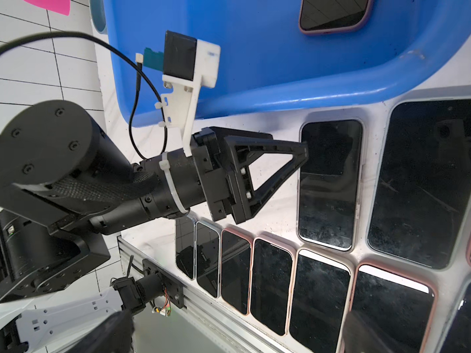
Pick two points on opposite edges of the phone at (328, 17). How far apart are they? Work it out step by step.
Actual size ~ 7.4 cm
Edge pixels: (299, 17), (368, 17)
Size in the image = 368 - 299 = 69 px
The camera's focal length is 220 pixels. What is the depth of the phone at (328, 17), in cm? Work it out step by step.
Distance = focal length * actual size / size in the image = 220 * 7.4 / 69 = 23.6 cm
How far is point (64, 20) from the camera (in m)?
0.648
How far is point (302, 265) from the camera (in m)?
0.315
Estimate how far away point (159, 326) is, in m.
0.695
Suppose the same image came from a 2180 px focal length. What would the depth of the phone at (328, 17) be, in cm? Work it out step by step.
Distance = focal length * actual size / size in the image = 2180 * 7.4 / 69 = 233.8 cm
